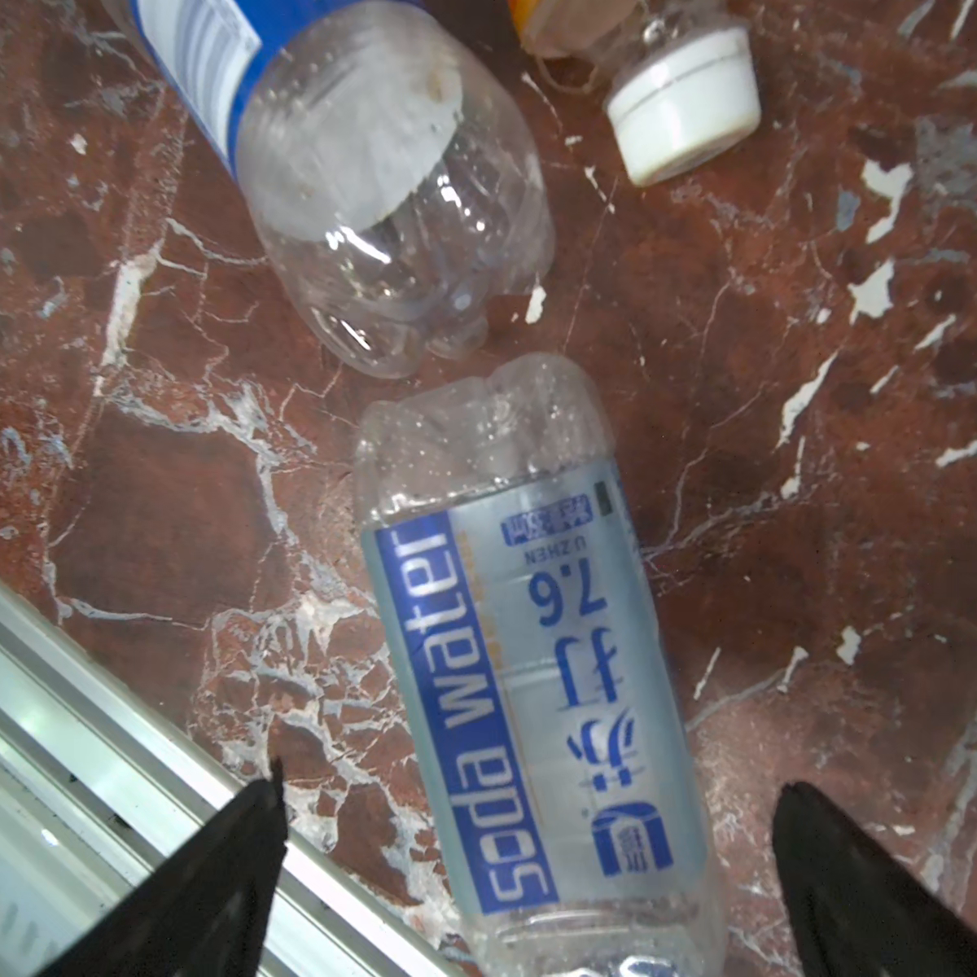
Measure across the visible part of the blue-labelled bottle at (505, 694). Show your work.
Real span ≈ 5.1 cm
Opposite edges: (409, 719), (663, 655)
Span in the image = √((663 − 409)² + (719 − 655)²) = 262 px
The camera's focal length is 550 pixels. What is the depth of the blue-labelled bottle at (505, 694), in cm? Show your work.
Depth = focal length × real span / span in the image = 550 × 5.1 / 262 = 10.7 cm
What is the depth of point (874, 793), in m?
0.142
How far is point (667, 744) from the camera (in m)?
0.101
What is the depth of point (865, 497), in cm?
13.7
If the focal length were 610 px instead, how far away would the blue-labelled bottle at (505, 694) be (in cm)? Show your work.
Depth = focal length × real span / span in the image = 610 × 5.1 / 262 = 11.9 cm
